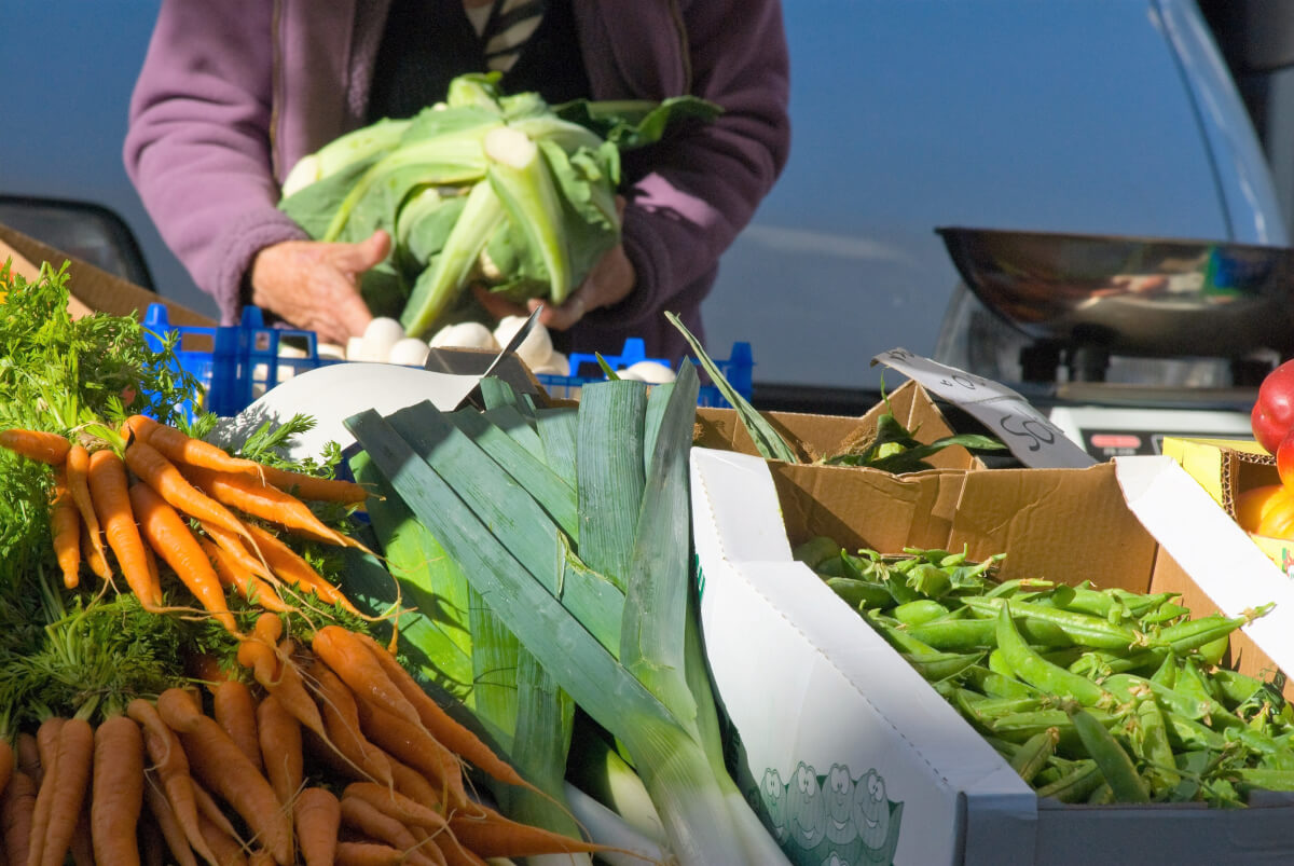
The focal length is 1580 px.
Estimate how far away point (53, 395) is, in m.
0.999
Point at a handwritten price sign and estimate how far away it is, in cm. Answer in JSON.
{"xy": [994, 411], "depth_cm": 109.0}
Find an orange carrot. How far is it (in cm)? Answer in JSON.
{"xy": [266, 504], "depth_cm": 96.7}
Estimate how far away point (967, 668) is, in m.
0.915
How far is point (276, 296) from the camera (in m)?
1.564
